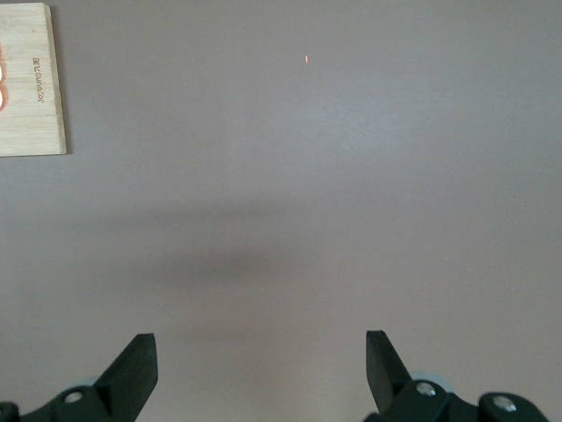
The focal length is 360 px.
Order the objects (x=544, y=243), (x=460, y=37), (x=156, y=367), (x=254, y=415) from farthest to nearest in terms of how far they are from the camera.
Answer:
1. (x=254, y=415)
2. (x=544, y=243)
3. (x=460, y=37)
4. (x=156, y=367)

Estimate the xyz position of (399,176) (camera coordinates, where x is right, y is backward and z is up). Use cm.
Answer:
(19.7, -59.3, 5.7)

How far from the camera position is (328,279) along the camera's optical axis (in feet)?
2.05

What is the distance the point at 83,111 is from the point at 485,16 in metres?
0.67

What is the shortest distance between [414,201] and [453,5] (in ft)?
1.03

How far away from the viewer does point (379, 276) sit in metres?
0.62

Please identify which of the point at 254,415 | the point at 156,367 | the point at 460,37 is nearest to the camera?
the point at 156,367

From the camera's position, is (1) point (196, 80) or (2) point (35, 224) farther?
(2) point (35, 224)

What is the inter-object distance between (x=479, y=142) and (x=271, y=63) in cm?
36.4

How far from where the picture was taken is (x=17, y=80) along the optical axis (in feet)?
1.91

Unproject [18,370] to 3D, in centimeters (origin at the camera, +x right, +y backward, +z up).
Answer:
(-49.2, -67.4, -30.0)

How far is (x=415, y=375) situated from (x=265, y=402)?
11.03 inches

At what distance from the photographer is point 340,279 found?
623 mm

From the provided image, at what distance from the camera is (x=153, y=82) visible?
588 millimetres

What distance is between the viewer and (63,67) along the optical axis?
1.937 feet

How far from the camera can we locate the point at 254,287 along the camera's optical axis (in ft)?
2.07

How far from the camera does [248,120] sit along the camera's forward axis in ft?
1.94

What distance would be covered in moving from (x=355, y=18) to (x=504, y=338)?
0.60 m

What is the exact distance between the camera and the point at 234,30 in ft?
1.87

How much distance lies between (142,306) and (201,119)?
348mm

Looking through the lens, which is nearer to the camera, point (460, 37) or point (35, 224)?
point (460, 37)

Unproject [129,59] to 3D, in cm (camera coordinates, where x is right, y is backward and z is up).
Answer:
(-24.9, -58.4, 24.9)
